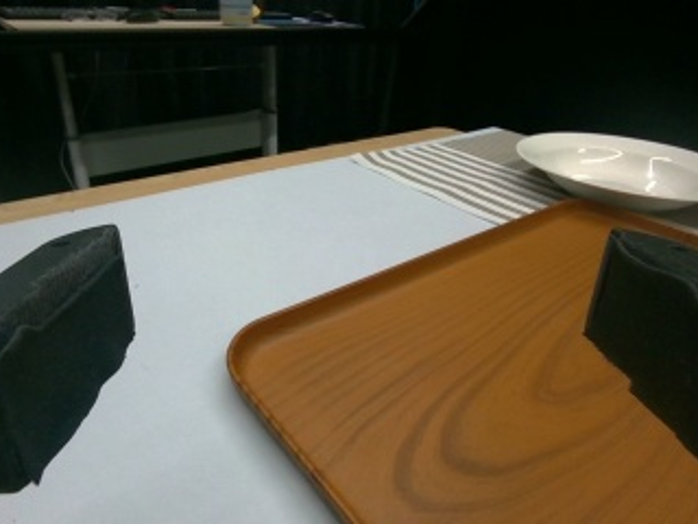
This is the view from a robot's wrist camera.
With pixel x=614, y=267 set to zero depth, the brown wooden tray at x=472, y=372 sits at 0.164 metres.
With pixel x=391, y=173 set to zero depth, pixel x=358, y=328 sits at -0.252 metres.
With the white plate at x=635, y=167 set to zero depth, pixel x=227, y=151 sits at 1.259 metres.
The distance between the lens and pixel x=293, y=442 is 0.191 metres.
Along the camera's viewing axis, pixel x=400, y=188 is 0.490 metres out.
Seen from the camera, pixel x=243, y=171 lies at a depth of 0.517 metres.
